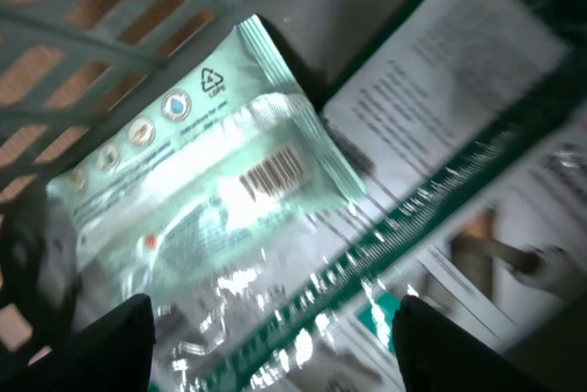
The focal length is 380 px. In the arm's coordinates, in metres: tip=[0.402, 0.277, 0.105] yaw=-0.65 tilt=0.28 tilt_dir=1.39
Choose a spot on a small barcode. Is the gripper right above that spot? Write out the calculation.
Small barcode: at (276, 176)
Spot straight below the gripper: (290, 226)
Error right in the image ≈ -0.006 m
Error up in the image ≈ 0.024 m
Image right, in the arm's axes = (cos(yaw), sin(yaw)) = (cos(-0.65), sin(-0.65)) = (0.796, -0.605)
Image up, in the arm's axes = (-sin(yaw), cos(yaw)) = (0.605, 0.796)
Move = error right * image right + error up * image up = -0.006 * (0.796, -0.605) + 0.024 * (0.605, 0.796) = (0.010, 0.023) m
Target = tip + move = (0.402, 0.277) + (0.010, 0.023) = (0.412, 0.300) m
Length of the move = sqrt(0.010^2 + 0.023^2) = 0.025 m
Lined up (within 0.02 m)? 0.025 >= 0.02, so no
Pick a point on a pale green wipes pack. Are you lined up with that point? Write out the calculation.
Pale green wipes pack: at (222, 164)
Spot straight below the gripper: (290, 226)
Error right in the image ≈ -0.029 m
Error up in the image ≈ 0.028 m
Image right, in the arm's axes = (cos(yaw), sin(yaw)) = (cos(-0.65), sin(-0.65)) = (0.796, -0.605)
Image up, in the arm's axes = (-sin(yaw), cos(yaw)) = (0.605, 0.796)
Move = error right * image right + error up * image up = -0.029 * (0.796, -0.605) + 0.028 * (0.605, 0.796) = (-0.006, 0.040) m
Target = tip + move = (0.402, 0.277) + (-0.006, 0.040) = (0.396, 0.317) m
Length of the move = sqrt((-0.006)^2 + 0.040^2) = 0.040 m
Lined up (within 0.02 m)? 0.040 >= 0.02, so no
